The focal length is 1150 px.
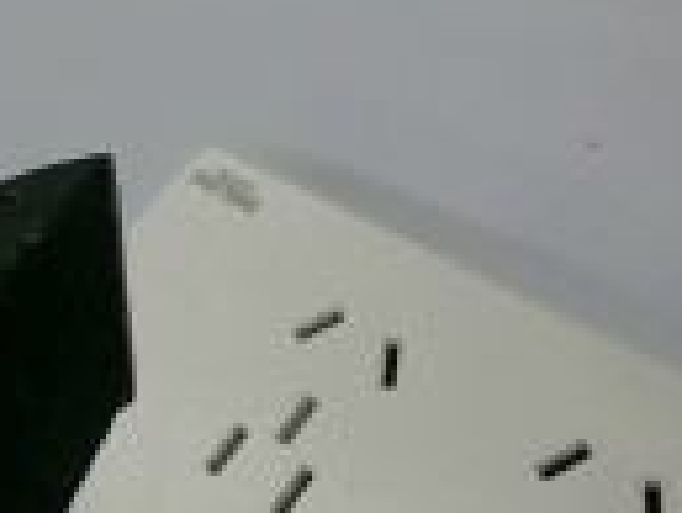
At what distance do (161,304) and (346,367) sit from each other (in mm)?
34

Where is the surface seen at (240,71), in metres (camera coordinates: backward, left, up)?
(-0.250, 0.021, 0.040)

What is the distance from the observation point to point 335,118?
0.24m

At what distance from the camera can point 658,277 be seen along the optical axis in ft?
0.66

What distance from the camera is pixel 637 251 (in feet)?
0.67

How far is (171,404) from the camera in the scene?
18.1 centimetres

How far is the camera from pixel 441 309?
0.585ft

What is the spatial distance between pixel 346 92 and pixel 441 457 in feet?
0.32

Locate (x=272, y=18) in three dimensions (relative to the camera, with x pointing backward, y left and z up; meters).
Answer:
(-0.257, 0.015, 0.054)

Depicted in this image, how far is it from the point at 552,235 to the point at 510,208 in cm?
1.0

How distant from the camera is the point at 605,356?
16.7 cm

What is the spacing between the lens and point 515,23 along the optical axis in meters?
0.24

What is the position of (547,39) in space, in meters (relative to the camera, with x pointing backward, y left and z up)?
(-0.235, -0.044, 0.045)

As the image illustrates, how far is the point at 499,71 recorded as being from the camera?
0.23m

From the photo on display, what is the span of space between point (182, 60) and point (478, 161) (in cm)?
7.4

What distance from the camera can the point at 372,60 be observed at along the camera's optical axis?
0.24 meters
